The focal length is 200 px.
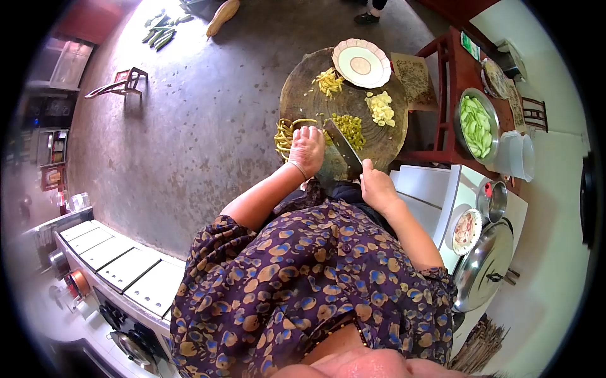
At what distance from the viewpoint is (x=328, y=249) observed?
0.240 meters

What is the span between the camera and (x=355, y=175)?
0.515 metres

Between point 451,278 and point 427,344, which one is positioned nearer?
point 427,344

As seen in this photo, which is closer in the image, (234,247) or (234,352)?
(234,352)

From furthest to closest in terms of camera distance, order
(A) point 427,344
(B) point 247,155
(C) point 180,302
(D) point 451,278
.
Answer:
(B) point 247,155, (D) point 451,278, (C) point 180,302, (A) point 427,344

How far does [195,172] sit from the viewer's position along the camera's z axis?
4.349 ft

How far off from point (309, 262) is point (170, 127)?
5.332 feet

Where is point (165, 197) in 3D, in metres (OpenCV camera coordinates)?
(-1.158, -0.020, 1.381)

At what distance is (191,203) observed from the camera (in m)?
1.373

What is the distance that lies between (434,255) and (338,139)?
36.4 centimetres

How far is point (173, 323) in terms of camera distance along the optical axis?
0.161m

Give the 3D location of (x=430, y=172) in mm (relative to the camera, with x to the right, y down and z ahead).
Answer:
(675, -142, 834)

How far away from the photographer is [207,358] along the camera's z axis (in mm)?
134

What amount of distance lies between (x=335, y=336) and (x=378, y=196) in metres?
0.293

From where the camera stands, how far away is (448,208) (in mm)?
568

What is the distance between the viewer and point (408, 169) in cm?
100.1

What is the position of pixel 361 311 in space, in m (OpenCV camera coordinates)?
(0.063, 0.113, 0.167)

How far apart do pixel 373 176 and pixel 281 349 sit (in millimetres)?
358

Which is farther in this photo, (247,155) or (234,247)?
(247,155)

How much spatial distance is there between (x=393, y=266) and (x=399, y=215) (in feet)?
0.587

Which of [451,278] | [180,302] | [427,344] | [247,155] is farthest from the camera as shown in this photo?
[247,155]

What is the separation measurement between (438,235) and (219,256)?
2.388 feet

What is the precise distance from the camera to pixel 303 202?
0.456 m
